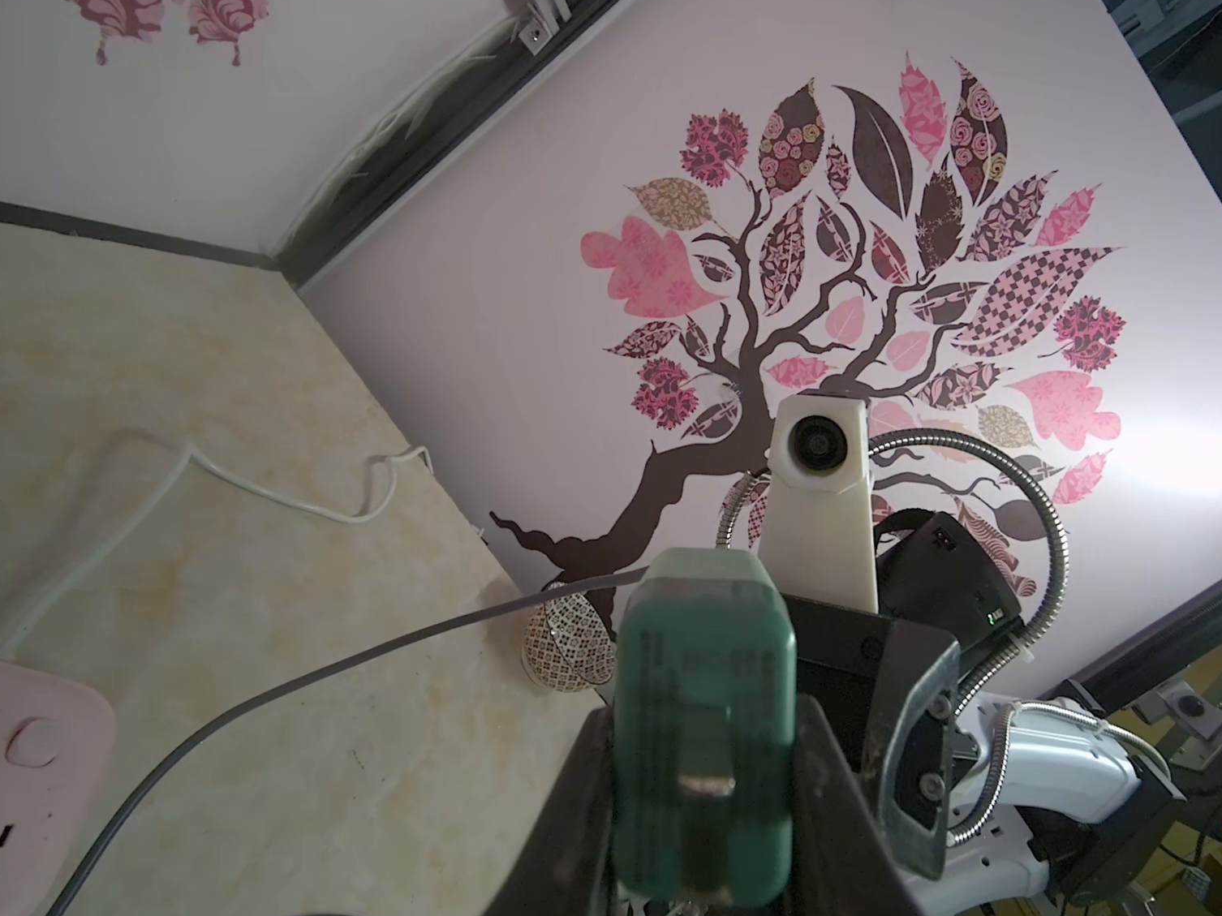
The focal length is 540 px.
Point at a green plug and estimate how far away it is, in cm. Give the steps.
Location: (707, 643)
Endpoints: (615, 725), (794, 729)
Size in the image = sqrt((794 - 615)^2 + (729 - 725)^2) = 179 px
Physical size ≈ 2.6 cm
Depth = focal length * physical size / size in the image = 540 * 2.6 / 179 = 7.8 cm
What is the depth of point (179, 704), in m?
0.301
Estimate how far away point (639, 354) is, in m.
0.696
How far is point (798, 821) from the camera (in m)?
0.070
